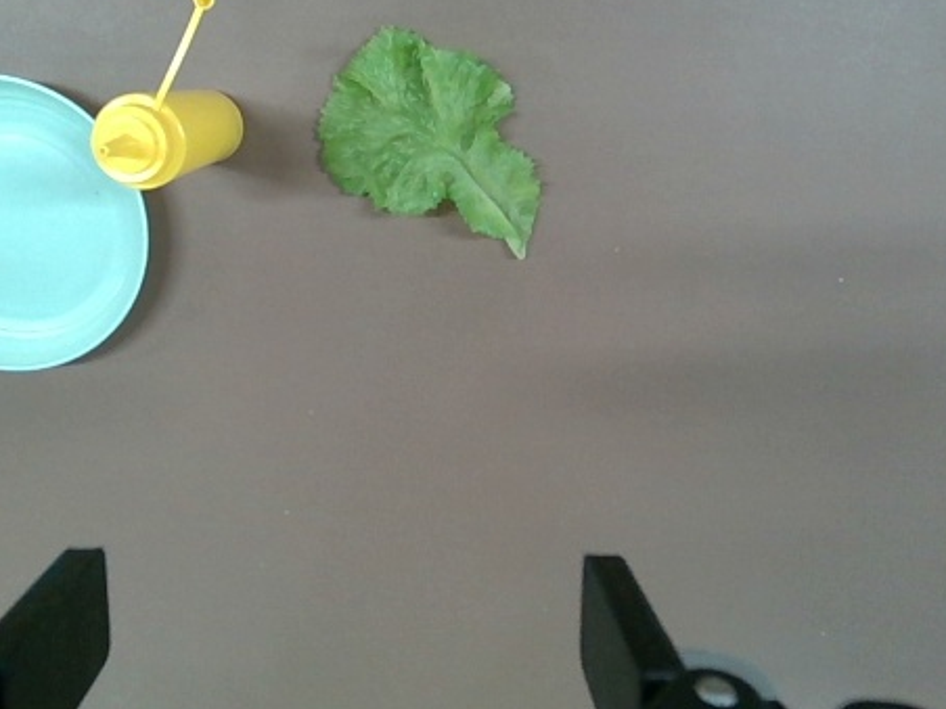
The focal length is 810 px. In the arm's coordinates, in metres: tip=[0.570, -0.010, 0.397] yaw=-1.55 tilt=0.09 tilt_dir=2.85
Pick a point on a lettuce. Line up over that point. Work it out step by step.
Lettuce: at (425, 143)
Going straight down, the gripper lands at: (399, 246)
Error right in the picture: about 0.017 m
Error up in the picture: about 0.071 m
Picture right, in the arm's axes = (cos(yaw), sin(yaw)) = (cos(-1.55), sin(-1.55)) = (0.021, -1.000)
Picture up, in the arm's axes = (-sin(yaw), cos(yaw)) = (1.000, 0.021)
Move = error right * picture right + error up * picture up = 0.017 * (0.021, -1.000) + 0.071 * (1.000, 0.021) = (0.071, -0.016) m
Goal = tip + move = (0.570, -0.010) + (0.071, -0.016) = (0.641, -0.026) m
Distance to move = sqrt(0.071^2 + (-0.016)^2) = 0.073 m
Already lined up (within 0.02 m)? 0.073 >= 0.02, so no
